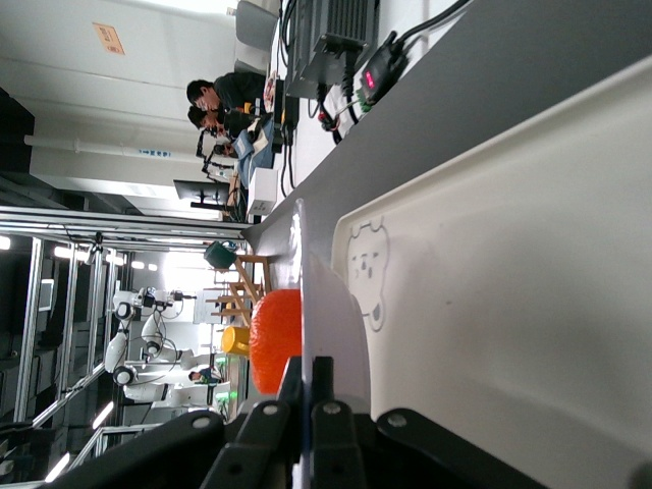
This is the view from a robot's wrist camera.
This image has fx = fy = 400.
[request] Depth estimate for the point at (388,165), please. [centimeters]
[reply] 34.4 cm
[request] Quick one: depth of the point at (465,78) (centimeters)?
[reply] 24.2 cm
[request] depth from camera for the point at (428,432)
[centimeters]
[reply] 10.4 cm
[request] Where along the depth axis is the point at (538,410), counting from the camera (centimeters)?
[reply] 16.8 cm
[request] At what distance from the camera does the point at (630,296) appear (centimeters)?
[reply] 13.5 cm
[request] Seen from the camera, which is farther off, the point at (430,93) or the point at (502,213)?
[reply] The point at (430,93)
[request] Say how far the point at (538,410) is from the point at (428,432). [centimeters]
[reply] 9.3 cm
[request] Find the real distance, not the image one, between the point at (630,296) and the point at (465,78). [centimeters]
[reply] 16.3 cm
